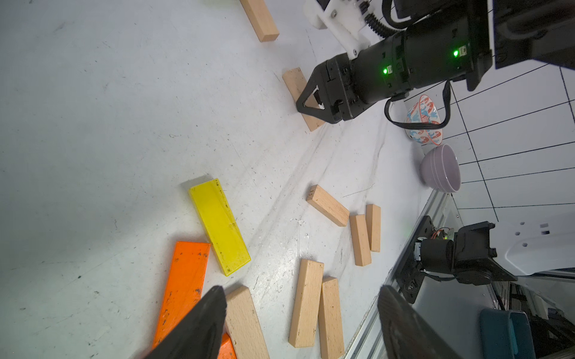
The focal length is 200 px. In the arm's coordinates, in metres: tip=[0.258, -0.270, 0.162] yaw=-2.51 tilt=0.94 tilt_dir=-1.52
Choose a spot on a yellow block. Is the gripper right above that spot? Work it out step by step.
Yellow block: pixel (208, 197)
Where the gripper would land: (213, 265)
Error right in the picture ~ -0.015 m
Error up in the picture ~ 0.061 m
Picture right, in the arm's axes = (cos(yaw), sin(yaw)) = (cos(-2.51), sin(-2.51)) = (-0.807, -0.590)
Picture up, in the arm's axes = (-sin(yaw), cos(yaw)) = (0.590, -0.807)
Move = error right * picture right + error up * picture up = -0.015 * (-0.807, -0.590) + 0.061 * (0.590, -0.807) = (0.048, -0.040) m
Target = tip + move = (0.258, -0.270) + (0.048, -0.040) = (0.306, -0.310) m
Length of the move = sqrt(0.048**2 + (-0.040)**2) = 0.062 m
Lined up (within 0.02 m)? 0.062 >= 0.02, so no
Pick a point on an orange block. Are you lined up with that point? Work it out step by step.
Orange block: pixel (184, 286)
Where the gripper would land: (213, 265)
Error right in the picture ~ -0.026 m
Error up in the picture ~ -0.013 m
Picture right, in the arm's axes = (cos(yaw), sin(yaw)) = (cos(-2.51), sin(-2.51)) = (-0.807, -0.590)
Picture up, in the arm's axes = (-sin(yaw), cos(yaw)) = (0.590, -0.807)
Move = error right * picture right + error up * picture up = -0.026 * (-0.807, -0.590) + (-0.013) * (0.590, -0.807) = (0.013, 0.026) m
Target = tip + move = (0.258, -0.270) + (0.013, 0.026) = (0.271, -0.244) m
Length of the move = sqrt(0.013**2 + 0.026**2) = 0.029 m
Lined up (within 0.02 m)? 0.029 >= 0.02, so no
